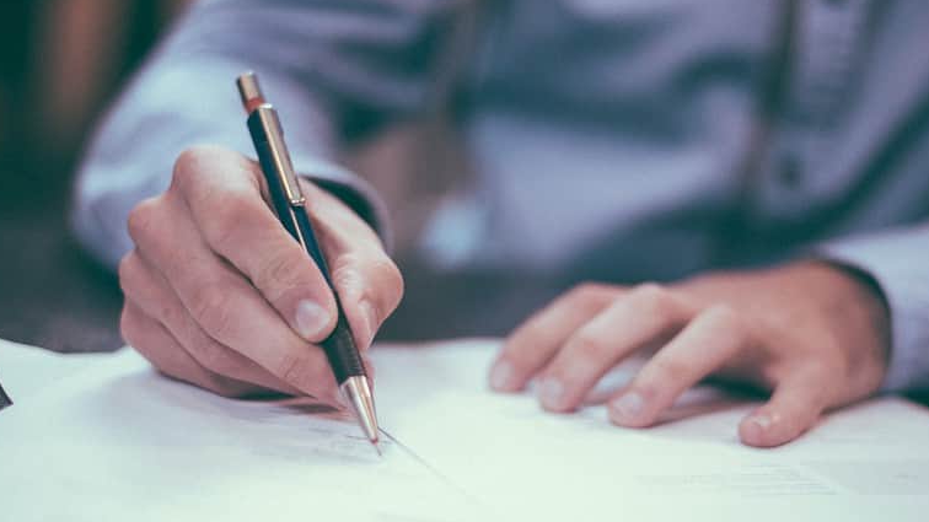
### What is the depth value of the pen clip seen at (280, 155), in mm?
420 millimeters

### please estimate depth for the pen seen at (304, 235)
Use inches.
16.2 inches

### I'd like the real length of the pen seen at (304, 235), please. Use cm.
13.3 centimeters

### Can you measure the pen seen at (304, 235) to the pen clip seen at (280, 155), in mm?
31 millimeters

